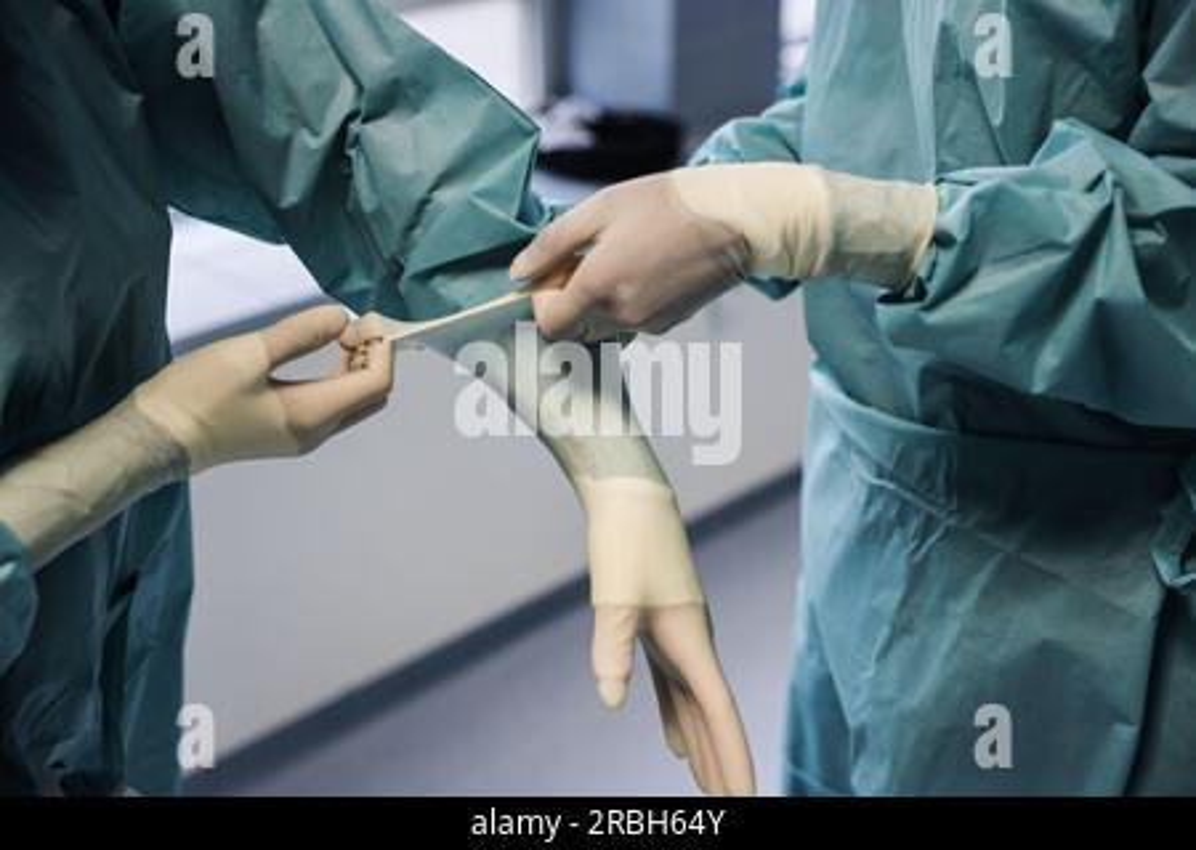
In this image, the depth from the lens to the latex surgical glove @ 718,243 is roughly 1334 mm.
